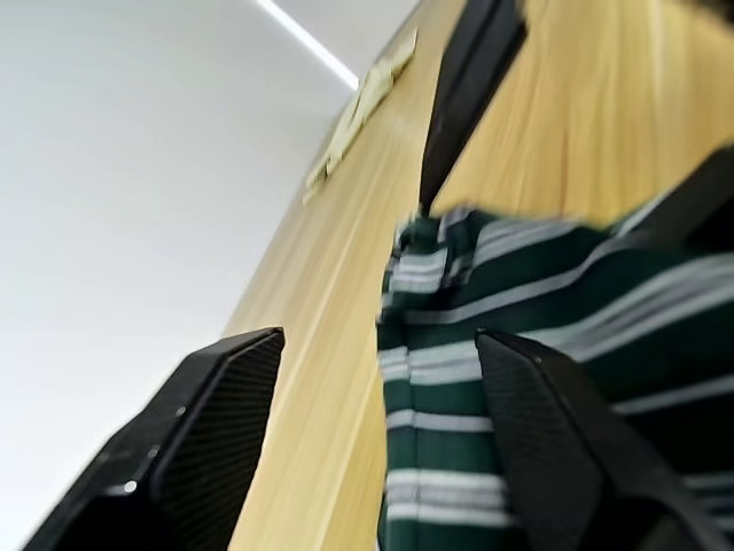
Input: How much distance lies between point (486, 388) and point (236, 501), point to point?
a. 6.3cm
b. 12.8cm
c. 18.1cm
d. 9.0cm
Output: a. 6.3cm
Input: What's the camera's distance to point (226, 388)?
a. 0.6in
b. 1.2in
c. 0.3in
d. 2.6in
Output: d. 2.6in
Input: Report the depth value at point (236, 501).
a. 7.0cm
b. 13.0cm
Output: a. 7.0cm
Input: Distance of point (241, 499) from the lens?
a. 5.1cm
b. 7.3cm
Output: b. 7.3cm
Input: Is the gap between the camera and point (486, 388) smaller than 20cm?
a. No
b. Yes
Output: b. Yes
